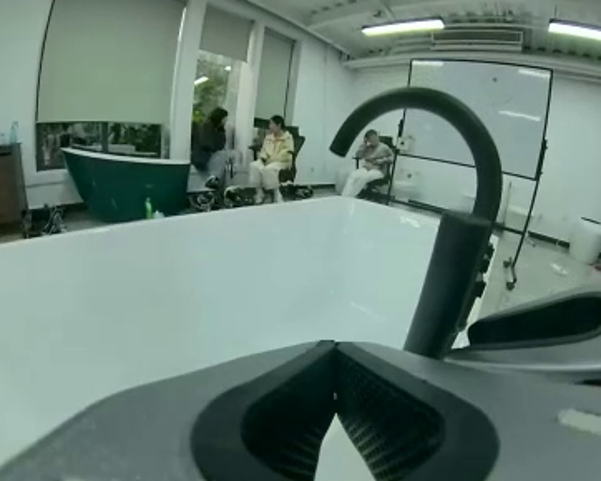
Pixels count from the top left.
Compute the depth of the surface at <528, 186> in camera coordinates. roughly 268.5 cm
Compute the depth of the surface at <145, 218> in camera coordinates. roughly 222.1 cm
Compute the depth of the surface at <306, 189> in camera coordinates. roughly 367.6 cm
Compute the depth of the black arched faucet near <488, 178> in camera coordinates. roughly 17.8 cm
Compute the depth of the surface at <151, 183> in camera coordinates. roughly 214.2 cm
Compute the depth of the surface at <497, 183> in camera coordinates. roughly 17.6 cm
